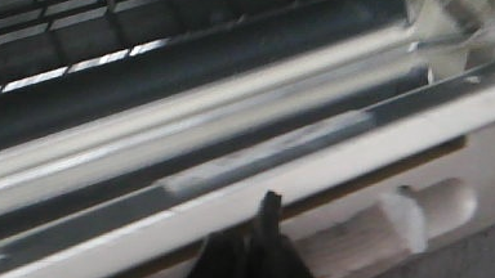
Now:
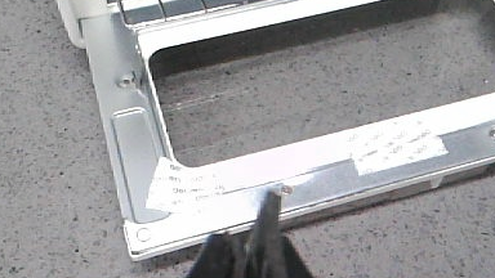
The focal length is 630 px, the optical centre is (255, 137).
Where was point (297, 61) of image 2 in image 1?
hidden
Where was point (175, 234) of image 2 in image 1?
out of view
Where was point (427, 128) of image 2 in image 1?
out of view
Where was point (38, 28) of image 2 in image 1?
out of view
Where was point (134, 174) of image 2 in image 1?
out of view
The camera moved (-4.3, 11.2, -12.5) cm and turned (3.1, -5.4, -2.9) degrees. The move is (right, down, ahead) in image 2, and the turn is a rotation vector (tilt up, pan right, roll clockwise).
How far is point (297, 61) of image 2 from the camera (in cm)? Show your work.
Same point in image 1: hidden, so can't triangulate
Depth: about 42.0 cm
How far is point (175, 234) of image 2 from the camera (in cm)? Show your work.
Same point in image 1: out of view, so can't triangulate
Depth: about 30.9 cm
